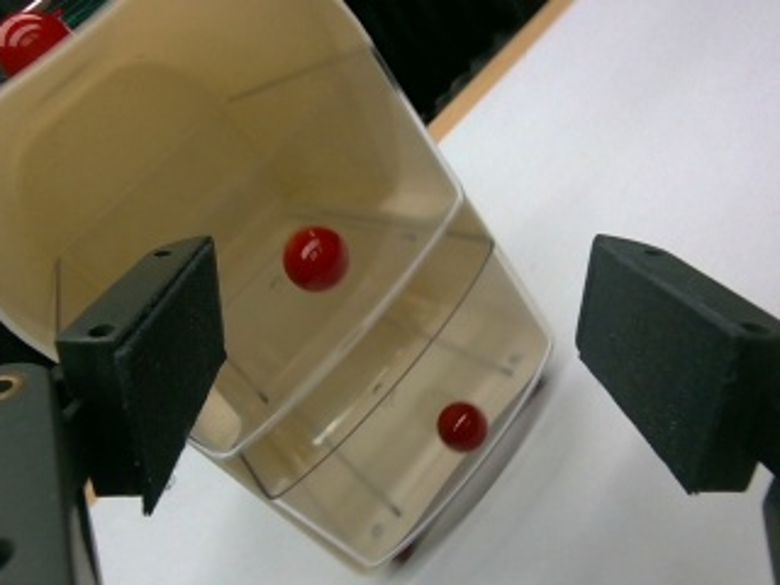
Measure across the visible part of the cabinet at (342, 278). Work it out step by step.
Real span ~ 19.8 cm
Edge pixels: (31, 68), (526, 403)
Span in pixels = sqrt((526 - 31)**2 + (403 - 68)**2) = 598 px
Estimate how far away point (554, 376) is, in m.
0.244
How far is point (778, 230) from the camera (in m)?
0.225
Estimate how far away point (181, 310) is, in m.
0.088
